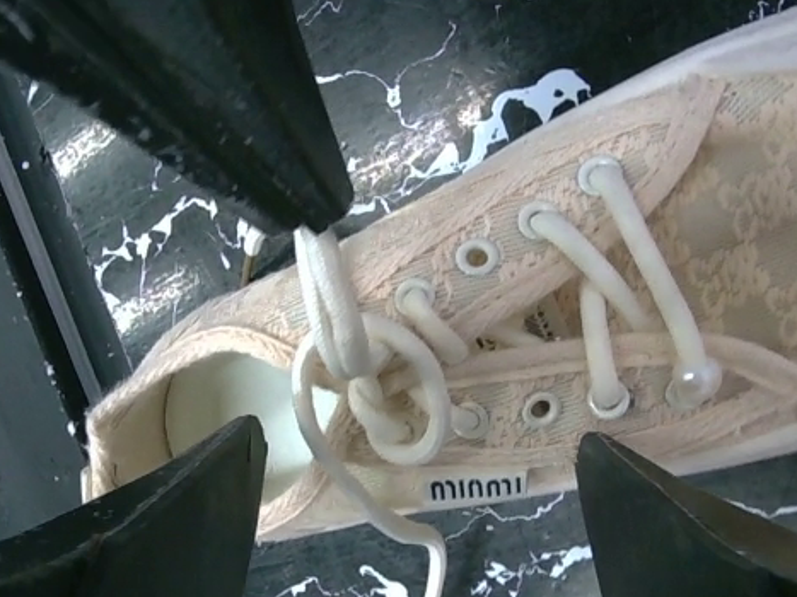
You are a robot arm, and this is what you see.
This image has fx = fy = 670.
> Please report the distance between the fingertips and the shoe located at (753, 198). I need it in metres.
approximately 0.092 m
